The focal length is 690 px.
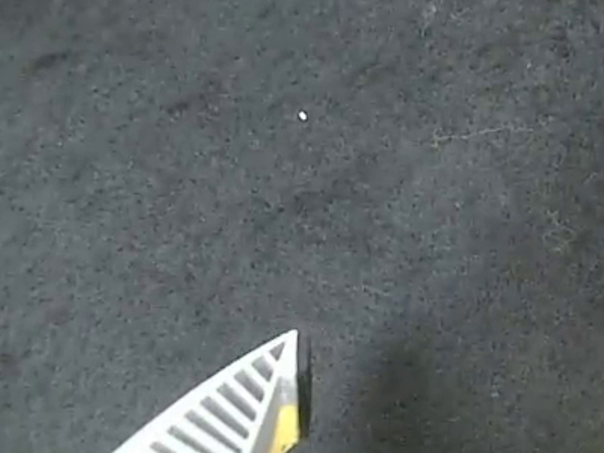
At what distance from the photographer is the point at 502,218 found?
163 millimetres

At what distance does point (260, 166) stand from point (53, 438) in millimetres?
77

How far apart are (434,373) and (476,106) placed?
0.065 m

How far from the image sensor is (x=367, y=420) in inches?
6.19

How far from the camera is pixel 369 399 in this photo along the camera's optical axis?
0.517 feet

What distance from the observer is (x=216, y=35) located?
0.167m

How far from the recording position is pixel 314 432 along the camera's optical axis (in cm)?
15.7

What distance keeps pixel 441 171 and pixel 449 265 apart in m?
0.023

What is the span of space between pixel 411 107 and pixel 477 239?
35 mm

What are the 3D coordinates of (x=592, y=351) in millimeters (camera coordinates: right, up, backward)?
(69, -30, -160)

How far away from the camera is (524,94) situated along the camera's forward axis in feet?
0.546

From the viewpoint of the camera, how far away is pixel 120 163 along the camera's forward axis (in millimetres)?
163

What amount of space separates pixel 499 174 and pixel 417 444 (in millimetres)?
67

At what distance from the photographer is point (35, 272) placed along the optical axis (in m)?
0.160

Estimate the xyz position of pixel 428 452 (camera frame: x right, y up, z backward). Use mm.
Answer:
(29, -52, -157)

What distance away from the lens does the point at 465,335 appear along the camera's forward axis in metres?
0.160

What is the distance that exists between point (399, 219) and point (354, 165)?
0.017 metres

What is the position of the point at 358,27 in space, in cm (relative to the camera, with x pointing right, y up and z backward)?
(1.4, 4.8, -16.7)
